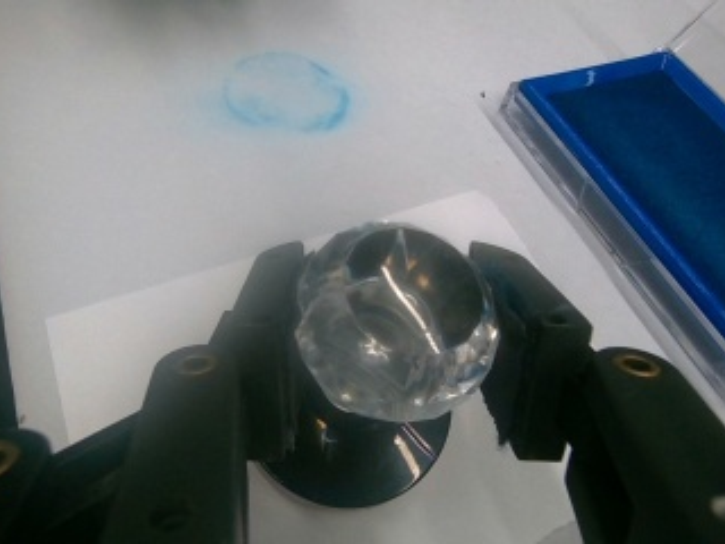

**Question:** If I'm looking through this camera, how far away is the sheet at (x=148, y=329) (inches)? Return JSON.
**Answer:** {"answer_in": 5.3}

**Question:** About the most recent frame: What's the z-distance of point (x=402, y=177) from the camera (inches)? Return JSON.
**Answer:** {"answer_in": 7.1}

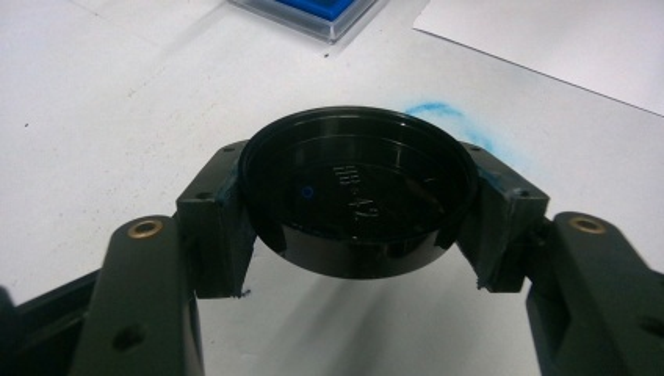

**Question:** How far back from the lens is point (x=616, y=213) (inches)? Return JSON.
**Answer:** {"answer_in": 5.4}

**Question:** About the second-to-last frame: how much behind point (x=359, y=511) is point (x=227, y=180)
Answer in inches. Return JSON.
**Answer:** {"answer_in": 2.3}

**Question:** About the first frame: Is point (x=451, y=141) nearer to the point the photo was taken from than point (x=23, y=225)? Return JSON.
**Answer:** {"answer": false}

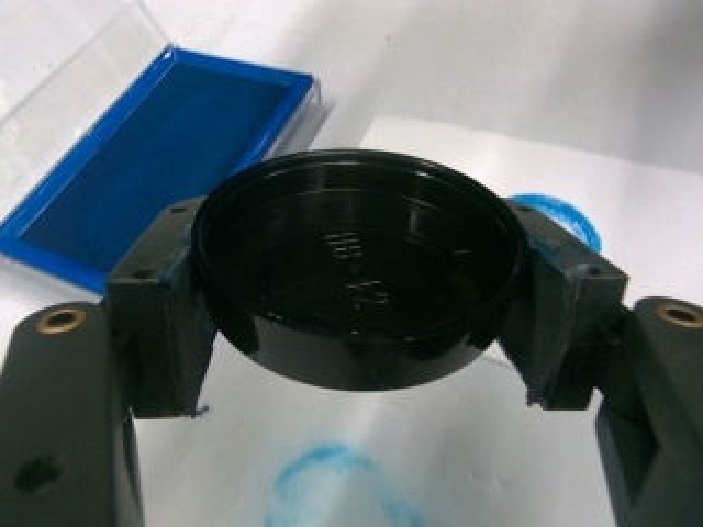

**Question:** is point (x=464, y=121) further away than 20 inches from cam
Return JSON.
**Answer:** {"answer": false}

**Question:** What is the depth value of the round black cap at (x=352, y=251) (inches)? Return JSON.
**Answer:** {"answer_in": 3.3}

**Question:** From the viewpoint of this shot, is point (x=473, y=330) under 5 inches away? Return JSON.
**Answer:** {"answer": true}

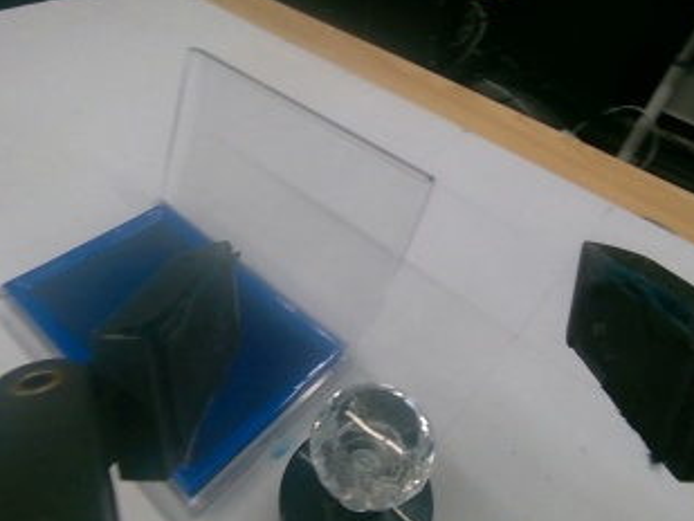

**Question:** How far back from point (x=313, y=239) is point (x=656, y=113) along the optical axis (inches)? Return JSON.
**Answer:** {"answer_in": 45.4}

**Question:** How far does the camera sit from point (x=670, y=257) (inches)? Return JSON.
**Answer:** {"answer_in": 11.7}

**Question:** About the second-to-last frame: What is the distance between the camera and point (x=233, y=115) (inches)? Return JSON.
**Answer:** {"answer_in": 8.5}

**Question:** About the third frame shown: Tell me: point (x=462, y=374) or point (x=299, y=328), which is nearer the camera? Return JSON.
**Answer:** {"answer": "point (x=299, y=328)"}

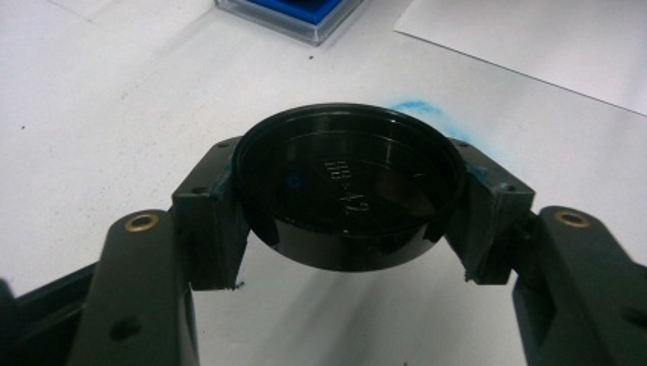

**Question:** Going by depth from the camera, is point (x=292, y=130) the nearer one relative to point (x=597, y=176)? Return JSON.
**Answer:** {"answer": true}

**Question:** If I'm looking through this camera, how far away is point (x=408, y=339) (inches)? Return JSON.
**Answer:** {"answer_in": 4.7}

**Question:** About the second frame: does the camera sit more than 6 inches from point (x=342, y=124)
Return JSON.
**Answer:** {"answer": false}

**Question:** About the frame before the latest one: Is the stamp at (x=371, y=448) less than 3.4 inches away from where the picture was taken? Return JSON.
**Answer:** {"answer": false}

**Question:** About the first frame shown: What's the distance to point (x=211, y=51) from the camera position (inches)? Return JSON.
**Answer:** {"answer_in": 7.8}

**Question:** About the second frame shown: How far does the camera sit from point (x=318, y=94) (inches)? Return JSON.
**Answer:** {"answer_in": 7.1}

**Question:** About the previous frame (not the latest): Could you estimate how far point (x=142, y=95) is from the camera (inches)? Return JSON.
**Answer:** {"answer_in": 14.5}

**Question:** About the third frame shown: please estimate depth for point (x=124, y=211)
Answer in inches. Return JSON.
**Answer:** {"answer_in": 7.4}

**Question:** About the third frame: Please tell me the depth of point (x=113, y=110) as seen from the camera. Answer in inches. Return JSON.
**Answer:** {"answer_in": 8.5}

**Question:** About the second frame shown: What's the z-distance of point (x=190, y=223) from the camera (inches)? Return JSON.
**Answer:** {"answer_in": 2.7}

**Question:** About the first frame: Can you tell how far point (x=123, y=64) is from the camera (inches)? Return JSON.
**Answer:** {"answer_in": 7.3}

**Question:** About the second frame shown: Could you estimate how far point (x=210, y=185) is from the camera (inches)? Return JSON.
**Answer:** {"answer_in": 2.9}

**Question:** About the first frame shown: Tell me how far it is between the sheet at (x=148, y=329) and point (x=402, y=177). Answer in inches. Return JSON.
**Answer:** {"answer_in": 3.9}

